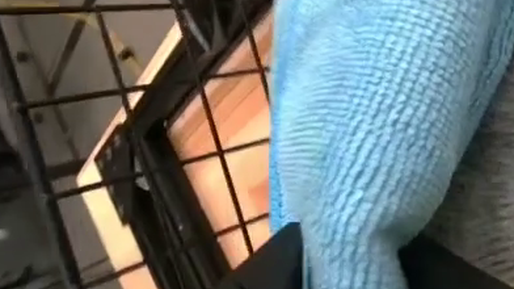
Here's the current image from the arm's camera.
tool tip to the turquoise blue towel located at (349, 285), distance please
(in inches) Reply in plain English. Roughly 1.3 inches.
